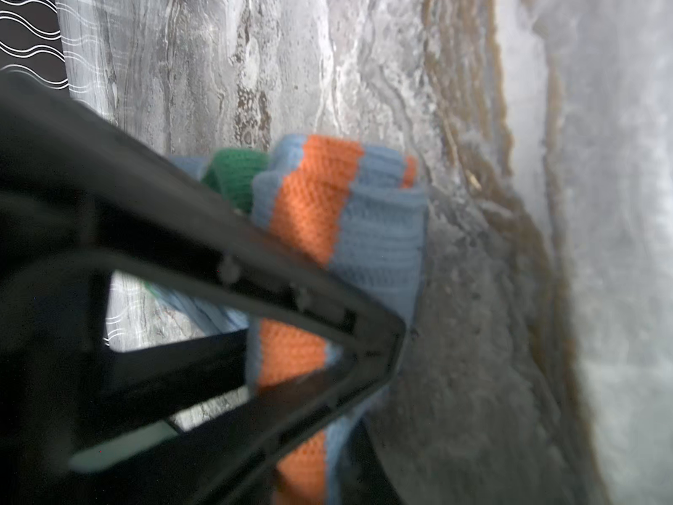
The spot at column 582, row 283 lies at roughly 2.1 inches from the camera.
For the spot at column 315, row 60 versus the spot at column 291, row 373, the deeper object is the spot at column 315, row 60.
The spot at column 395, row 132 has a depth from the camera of 2.8 inches.
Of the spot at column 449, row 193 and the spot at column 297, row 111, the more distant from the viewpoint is the spot at column 297, row 111.
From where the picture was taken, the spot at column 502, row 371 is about 2.6 inches away.
